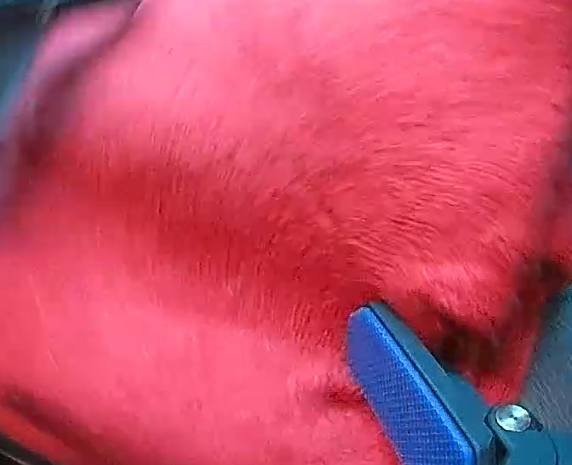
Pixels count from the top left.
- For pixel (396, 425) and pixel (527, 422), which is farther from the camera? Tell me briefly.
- pixel (396, 425)
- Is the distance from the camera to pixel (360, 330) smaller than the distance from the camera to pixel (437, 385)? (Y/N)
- N
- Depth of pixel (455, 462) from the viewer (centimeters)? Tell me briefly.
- Looks like 7.5 centimeters.
